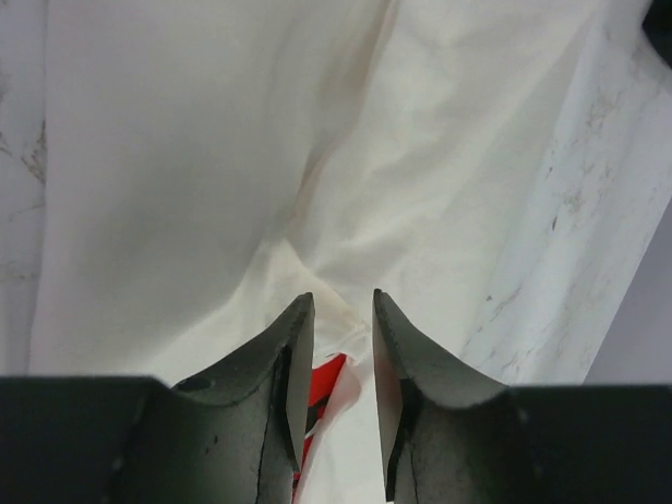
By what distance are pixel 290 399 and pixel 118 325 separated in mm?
87

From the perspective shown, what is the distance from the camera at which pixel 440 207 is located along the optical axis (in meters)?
0.226

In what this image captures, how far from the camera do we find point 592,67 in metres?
0.260

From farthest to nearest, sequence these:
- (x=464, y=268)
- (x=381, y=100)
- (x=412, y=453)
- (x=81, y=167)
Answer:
(x=464, y=268) → (x=381, y=100) → (x=81, y=167) → (x=412, y=453)

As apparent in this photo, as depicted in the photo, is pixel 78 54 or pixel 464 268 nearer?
pixel 78 54

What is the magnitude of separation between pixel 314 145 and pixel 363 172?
3.0cm

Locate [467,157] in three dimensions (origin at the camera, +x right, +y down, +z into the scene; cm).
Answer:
(6.9, -5.0, 22.2)

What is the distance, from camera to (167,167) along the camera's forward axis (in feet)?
0.443

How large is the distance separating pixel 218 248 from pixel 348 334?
79 mm

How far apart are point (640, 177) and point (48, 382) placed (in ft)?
1.583

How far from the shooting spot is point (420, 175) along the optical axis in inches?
8.10

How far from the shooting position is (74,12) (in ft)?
0.349

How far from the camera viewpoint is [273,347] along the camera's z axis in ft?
0.313

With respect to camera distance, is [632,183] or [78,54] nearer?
[78,54]

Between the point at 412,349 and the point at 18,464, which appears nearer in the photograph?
the point at 18,464

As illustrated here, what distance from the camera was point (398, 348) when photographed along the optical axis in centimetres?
9.5

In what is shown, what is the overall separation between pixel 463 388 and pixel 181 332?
0.124 metres

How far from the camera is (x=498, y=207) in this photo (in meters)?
0.263

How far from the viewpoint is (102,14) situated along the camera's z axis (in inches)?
4.31

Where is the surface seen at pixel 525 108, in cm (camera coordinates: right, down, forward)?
(10.5, -8.0, 23.4)

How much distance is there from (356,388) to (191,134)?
15.7cm

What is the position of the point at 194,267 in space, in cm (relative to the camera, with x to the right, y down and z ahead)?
(-5.1, 0.6, 15.6)

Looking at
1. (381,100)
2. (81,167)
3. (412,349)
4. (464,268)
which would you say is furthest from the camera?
(464,268)
